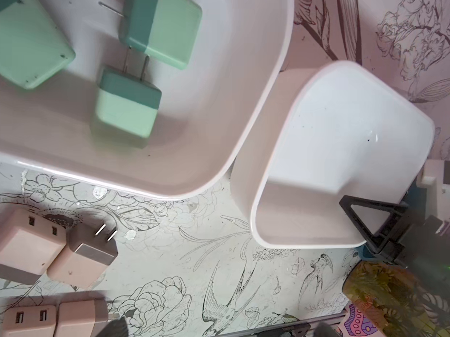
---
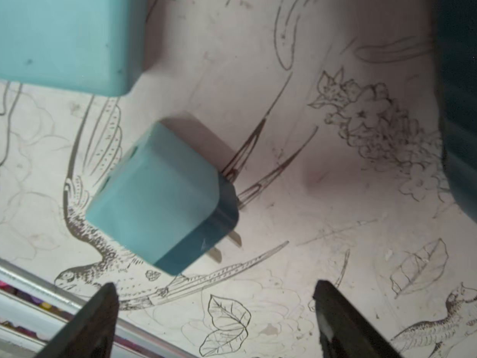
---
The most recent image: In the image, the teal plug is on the left.
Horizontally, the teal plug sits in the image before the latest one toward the left.
